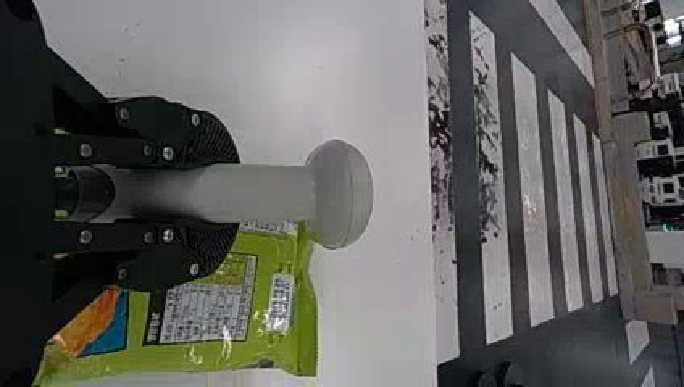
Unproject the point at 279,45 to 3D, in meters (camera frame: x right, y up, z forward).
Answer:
(-0.068, 0.146, 0.350)

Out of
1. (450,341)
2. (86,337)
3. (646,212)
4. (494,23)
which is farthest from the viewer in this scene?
(646,212)

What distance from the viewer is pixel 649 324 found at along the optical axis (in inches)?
255.50

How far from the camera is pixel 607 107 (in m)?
5.272

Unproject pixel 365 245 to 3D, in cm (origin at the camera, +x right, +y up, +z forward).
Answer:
(2.0, -6.1, 39.8)

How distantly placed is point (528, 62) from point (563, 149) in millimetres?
1107

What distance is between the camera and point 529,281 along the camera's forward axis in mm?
2702

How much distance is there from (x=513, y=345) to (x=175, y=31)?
2725 mm

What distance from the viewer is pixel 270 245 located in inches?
10.29

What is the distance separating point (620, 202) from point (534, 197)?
3702 mm

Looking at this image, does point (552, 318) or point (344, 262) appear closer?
point (344, 262)

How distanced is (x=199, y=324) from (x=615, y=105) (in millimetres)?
6989

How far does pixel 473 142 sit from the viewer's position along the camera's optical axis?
90.16 inches

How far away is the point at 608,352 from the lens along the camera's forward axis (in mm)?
4166

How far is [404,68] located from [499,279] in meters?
2.197

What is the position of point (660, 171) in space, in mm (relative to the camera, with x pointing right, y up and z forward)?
(6284, 408, 6972)

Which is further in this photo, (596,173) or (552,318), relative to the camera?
(596,173)

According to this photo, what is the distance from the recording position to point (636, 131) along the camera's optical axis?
17.384 feet

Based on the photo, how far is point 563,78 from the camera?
163.54 inches

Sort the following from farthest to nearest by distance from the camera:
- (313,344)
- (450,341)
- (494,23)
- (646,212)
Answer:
(646,212) > (494,23) > (450,341) > (313,344)

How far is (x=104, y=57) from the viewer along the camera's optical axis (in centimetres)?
24.3

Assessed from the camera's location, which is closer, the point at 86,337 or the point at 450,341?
the point at 86,337

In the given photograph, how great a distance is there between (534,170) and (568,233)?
3.254 ft
